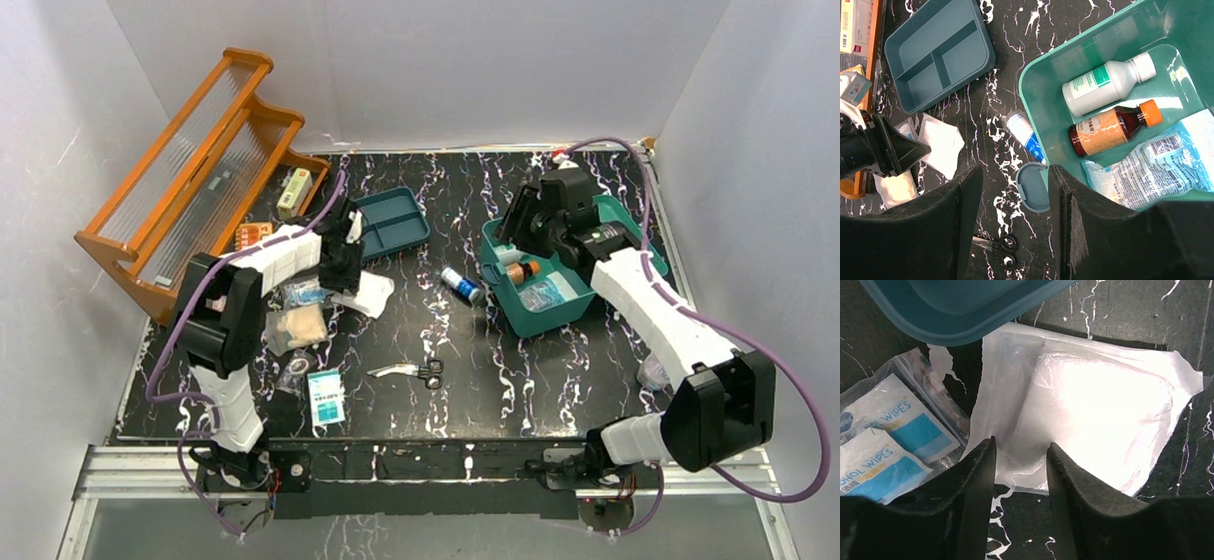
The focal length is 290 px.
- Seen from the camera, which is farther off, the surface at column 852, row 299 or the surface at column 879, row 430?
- It would be the surface at column 879, row 430.
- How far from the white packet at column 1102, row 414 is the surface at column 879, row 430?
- It's about 107 mm.
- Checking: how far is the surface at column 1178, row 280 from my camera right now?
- Approximately 122 mm.
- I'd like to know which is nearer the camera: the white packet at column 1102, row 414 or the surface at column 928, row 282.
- The surface at column 928, row 282, by the look of it.
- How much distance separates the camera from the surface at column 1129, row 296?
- Its depth is about 124 mm.
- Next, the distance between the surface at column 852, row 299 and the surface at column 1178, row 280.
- Estimated: 138 mm.
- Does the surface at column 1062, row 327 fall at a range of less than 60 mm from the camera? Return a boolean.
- False
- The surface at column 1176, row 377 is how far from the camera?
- Roughly 142 mm.
